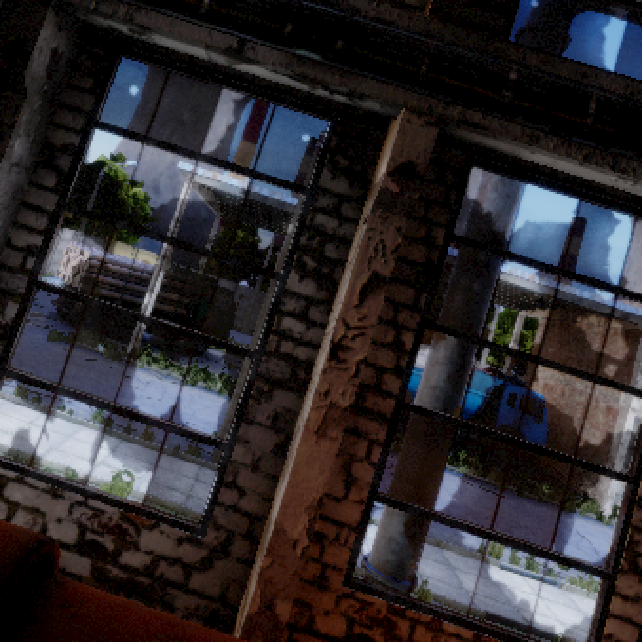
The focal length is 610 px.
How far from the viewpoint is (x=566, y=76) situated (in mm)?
6244

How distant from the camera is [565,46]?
8409mm

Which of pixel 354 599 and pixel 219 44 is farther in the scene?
pixel 354 599

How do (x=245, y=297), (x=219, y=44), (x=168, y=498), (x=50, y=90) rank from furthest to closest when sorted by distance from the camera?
(x=245, y=297) → (x=168, y=498) → (x=50, y=90) → (x=219, y=44)

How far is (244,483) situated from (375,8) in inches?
214

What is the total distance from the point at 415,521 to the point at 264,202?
18.2m

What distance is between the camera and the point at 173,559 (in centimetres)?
726

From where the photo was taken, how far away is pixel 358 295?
642 centimetres

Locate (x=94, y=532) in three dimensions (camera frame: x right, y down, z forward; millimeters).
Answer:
(-2578, 2318, 7178)

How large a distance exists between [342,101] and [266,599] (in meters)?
5.20

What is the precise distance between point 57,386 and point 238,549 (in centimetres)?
275

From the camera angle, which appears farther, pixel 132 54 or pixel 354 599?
pixel 354 599

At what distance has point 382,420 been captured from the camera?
734cm

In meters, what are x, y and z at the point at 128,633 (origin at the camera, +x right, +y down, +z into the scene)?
(-1.12, 1.75, 3.77)

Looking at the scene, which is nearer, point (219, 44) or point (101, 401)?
point (219, 44)

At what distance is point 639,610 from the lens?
303 inches

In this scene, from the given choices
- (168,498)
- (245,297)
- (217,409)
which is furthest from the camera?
(245,297)

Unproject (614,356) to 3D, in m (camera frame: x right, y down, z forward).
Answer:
(13.39, 1.32, 29.85)

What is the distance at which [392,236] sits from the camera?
641 centimetres

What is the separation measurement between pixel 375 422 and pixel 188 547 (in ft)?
8.24

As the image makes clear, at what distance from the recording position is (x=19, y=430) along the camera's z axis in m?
13.4

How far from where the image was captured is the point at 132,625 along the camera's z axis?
3.84 meters

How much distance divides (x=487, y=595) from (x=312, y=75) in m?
11.9
